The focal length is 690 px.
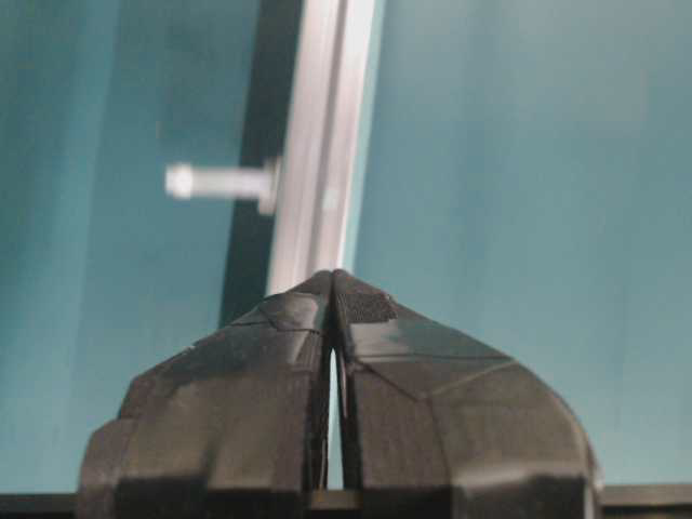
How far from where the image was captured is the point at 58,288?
331 millimetres

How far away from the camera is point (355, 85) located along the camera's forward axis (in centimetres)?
30.7

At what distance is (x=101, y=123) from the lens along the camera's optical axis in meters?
0.328

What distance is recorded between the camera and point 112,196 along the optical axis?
334mm

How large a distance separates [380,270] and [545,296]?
0.262 ft

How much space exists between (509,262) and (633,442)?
104mm

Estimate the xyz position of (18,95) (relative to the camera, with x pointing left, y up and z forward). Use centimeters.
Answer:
(14.6, 7.4, 31.9)

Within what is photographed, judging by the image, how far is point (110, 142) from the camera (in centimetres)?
33.0

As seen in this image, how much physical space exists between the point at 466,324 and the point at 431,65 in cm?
12.5

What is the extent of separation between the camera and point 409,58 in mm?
323

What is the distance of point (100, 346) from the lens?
1.096 feet

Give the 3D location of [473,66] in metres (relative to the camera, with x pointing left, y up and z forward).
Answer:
(-0.066, 0.089, 0.323)

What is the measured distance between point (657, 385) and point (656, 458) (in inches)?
1.44

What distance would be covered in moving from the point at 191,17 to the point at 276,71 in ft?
0.154

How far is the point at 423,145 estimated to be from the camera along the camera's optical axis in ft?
1.088

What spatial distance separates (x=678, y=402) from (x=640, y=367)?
0.024 metres

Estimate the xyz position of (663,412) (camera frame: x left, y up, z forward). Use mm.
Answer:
(-156, -74, 324)

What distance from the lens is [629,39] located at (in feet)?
1.054
